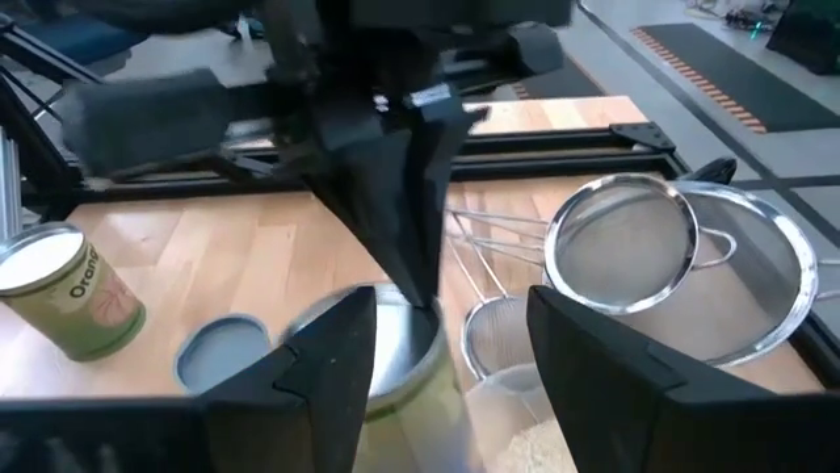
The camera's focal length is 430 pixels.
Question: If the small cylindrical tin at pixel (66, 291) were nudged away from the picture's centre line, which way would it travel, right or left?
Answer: left

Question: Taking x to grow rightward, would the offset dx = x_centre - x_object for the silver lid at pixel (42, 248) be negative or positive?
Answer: positive

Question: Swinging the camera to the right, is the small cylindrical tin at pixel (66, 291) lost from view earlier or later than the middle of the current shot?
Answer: earlier

